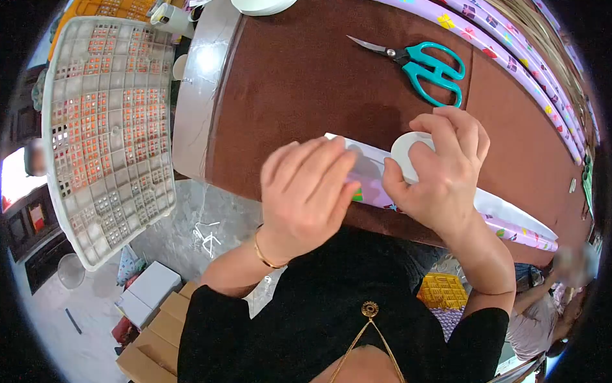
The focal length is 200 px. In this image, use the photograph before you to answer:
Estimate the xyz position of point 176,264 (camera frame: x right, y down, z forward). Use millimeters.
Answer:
(-1247, 704, 1524)

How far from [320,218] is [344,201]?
2.9 centimetres

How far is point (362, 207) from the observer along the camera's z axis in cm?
27.7

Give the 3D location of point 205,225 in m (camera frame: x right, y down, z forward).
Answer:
(-0.727, 0.249, 1.286)

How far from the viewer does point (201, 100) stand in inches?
8.62

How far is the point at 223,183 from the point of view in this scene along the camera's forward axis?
0.255 meters

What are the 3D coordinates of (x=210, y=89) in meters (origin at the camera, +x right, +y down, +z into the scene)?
(-0.125, -0.133, 0.213)

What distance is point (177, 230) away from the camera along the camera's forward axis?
1.377m

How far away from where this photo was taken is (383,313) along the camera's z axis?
1.405 ft

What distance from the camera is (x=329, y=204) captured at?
0.168 meters

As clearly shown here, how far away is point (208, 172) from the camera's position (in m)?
0.253

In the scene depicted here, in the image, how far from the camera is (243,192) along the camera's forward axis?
25.3 cm

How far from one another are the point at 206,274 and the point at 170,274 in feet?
6.009

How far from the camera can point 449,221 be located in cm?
15.2
